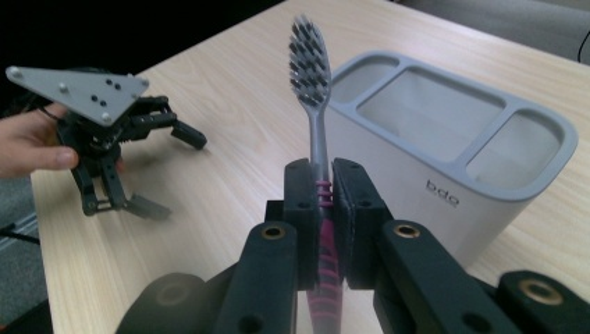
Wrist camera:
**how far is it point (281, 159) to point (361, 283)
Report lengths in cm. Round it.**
26 cm.

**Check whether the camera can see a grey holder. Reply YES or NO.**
YES.

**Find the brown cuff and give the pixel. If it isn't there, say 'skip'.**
skip

